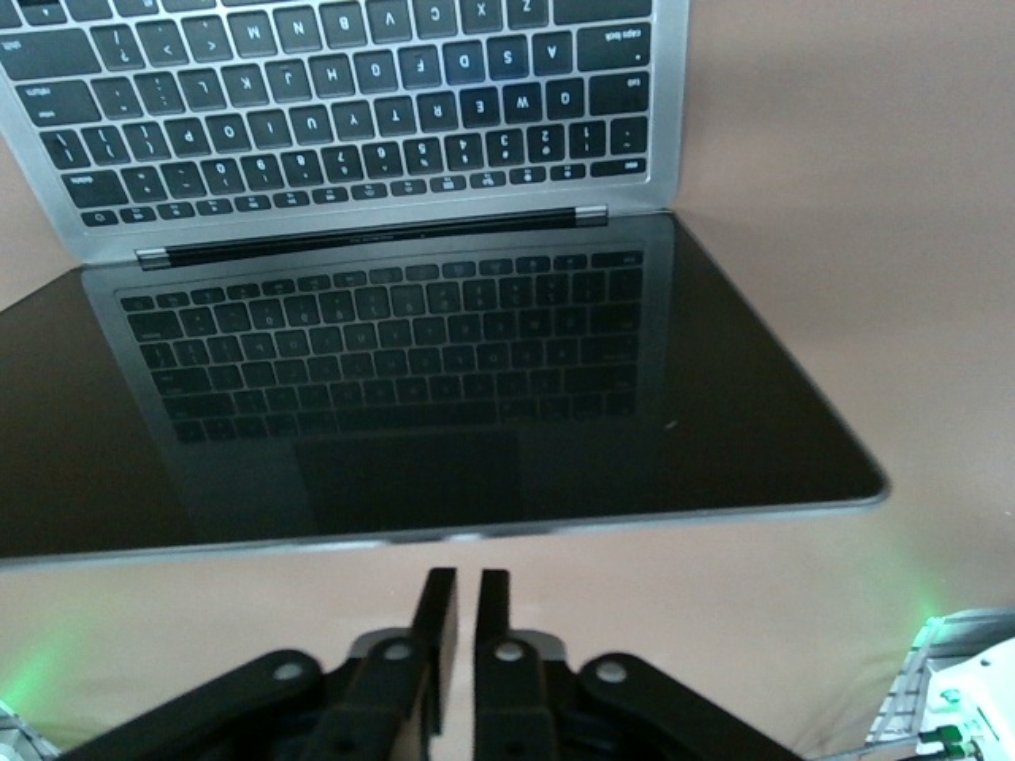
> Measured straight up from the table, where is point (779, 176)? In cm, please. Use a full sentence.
Point (779, 176) is 0 cm above the table.
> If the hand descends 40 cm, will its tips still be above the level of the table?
no
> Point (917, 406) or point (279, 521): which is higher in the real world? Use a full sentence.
The one that's higher is point (279, 521).
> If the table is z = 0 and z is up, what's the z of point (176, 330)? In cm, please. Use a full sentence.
Relative to the table, the height of point (176, 330) is 8 cm.
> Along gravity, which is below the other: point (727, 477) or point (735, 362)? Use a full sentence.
Of point (727, 477) and point (735, 362), point (735, 362) is lower.
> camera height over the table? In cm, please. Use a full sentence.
The camera is 30 cm above the table.
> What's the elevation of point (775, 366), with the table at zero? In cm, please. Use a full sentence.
Measured up from the table, point (775, 366) is at 14 cm.
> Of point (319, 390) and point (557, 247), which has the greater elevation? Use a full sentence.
Of point (319, 390) and point (557, 247), point (319, 390) is higher.
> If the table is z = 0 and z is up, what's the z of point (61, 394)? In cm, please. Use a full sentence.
Point (61, 394) is 12 cm above the table.
